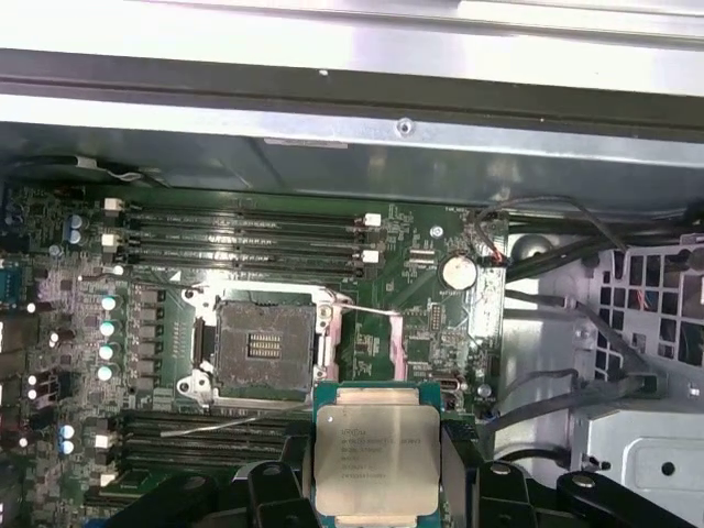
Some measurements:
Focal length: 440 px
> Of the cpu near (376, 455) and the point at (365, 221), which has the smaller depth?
cpu near (376, 455)
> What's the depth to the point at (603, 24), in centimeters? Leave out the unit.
28.4
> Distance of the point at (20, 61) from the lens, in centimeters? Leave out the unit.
11.2
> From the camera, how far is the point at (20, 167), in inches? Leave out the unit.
8.2
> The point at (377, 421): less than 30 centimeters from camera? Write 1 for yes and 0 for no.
1
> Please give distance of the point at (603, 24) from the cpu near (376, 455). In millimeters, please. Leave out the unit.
308
